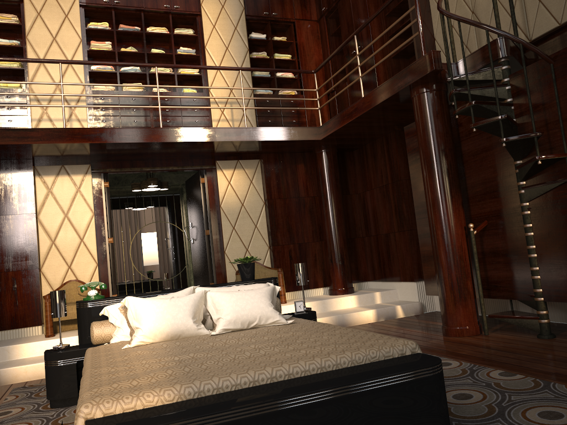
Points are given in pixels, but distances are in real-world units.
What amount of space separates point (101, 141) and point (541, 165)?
410 cm

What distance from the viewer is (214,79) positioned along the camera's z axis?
21.1 feet

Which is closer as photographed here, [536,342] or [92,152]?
[536,342]

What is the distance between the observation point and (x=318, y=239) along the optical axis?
21.5 ft

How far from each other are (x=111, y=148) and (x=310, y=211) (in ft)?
8.66

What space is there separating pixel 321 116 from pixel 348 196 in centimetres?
121

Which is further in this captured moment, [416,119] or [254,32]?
[254,32]

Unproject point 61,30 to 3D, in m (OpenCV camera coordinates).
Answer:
(-2.63, -2.16, 5.82)

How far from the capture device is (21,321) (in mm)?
5220

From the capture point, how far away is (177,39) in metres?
6.59

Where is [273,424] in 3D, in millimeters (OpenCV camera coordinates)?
(-34, 735, 1703)

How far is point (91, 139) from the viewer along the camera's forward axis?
5078 mm

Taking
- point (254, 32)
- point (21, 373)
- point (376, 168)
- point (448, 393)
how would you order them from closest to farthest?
point (448, 393) → point (21, 373) → point (376, 168) → point (254, 32)

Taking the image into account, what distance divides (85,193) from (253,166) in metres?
2.09

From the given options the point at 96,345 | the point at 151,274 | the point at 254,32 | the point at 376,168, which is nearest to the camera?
the point at 96,345

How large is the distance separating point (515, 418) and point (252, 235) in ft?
14.6

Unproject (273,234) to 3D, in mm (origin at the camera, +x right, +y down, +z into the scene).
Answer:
(-125, 282, 6340)

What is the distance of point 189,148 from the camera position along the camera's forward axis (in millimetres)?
5723

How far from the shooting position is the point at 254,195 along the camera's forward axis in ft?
21.0

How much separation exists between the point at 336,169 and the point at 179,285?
3256 mm

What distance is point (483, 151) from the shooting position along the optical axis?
4.20 metres

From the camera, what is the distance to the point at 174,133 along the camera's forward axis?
540 centimetres

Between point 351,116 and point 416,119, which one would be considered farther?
point 351,116
